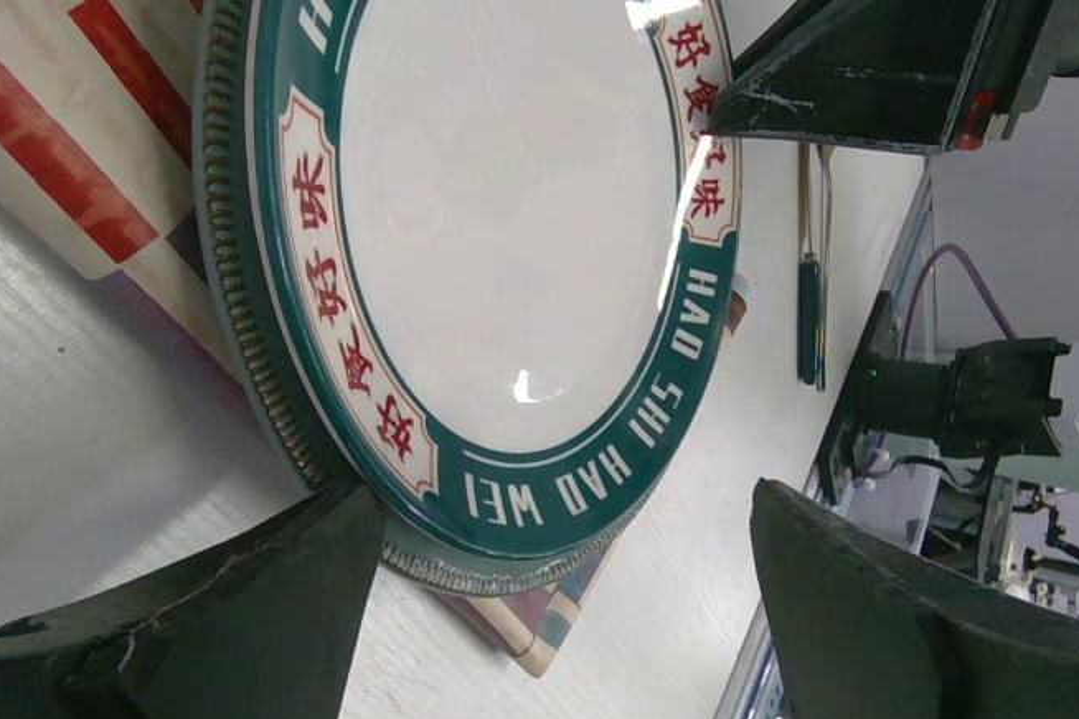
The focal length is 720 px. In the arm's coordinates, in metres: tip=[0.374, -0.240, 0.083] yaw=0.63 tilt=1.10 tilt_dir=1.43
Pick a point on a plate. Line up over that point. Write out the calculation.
Plate: at (469, 180)
Going straight down, the gripper lands at: (440, 459)
Gap right in the image ≈ 0.023 m
Gap up in the image ≈ 0.067 m
Image right, in the arm's axes = (cos(yaw), sin(yaw)) = (cos(0.63), sin(0.63)) = (0.808, 0.589)
Image up, in the arm's axes = (-sin(yaw), cos(yaw)) = (-0.589, 0.808)
Move = gap right × image right + gap up × image up = 0.023 × (0.808, 0.589) + 0.067 × (-0.589, 0.808) = (-0.021, 0.068) m
Goal = tip + move = (0.374, -0.240) + (-0.021, 0.068) = (0.353, -0.172) m
Length of the move = √((-0.021)² + 0.068²) = 0.071 m
Already lined up (within 0.02 m)? 0.071 ≥ 0.02, so no
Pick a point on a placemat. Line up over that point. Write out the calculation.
Placemat: at (42, 86)
Going straight down, the gripper lands at: (440, 459)
Gap right in the image ≈ -0.070 m
Gap up in the image ≈ 0.072 m
Image right, in the arm's axes = (cos(yaw), sin(yaw)) = (cos(0.63), sin(0.63)) = (0.808, 0.589)
Image up, in the arm's axes = (-sin(yaw), cos(yaw)) = (-0.589, 0.808)
Move = gap right × image right + gap up × image up = -0.070 × (0.808, 0.589) + 0.072 × (-0.589, 0.808) = (-0.099, 0.017) m
Goal = tip + move = (0.374, -0.240) + (-0.099, 0.017) = (0.275, -0.223) m
Length of the move = √((-0.099)² + 0.017²) = 0.100 m
Already lined up (within 0.02 m)? 0.100 ≥ 0.02, so no
